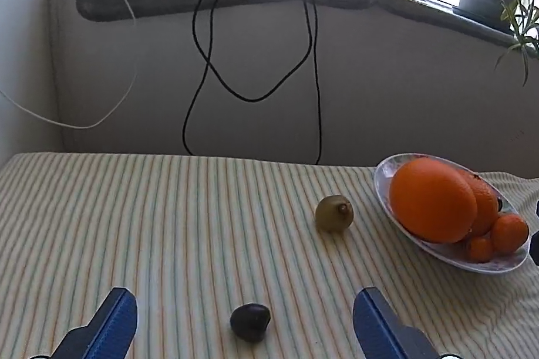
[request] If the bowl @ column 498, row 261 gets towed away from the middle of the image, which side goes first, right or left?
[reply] Right.
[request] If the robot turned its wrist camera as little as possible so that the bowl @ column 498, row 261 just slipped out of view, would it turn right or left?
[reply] Left.
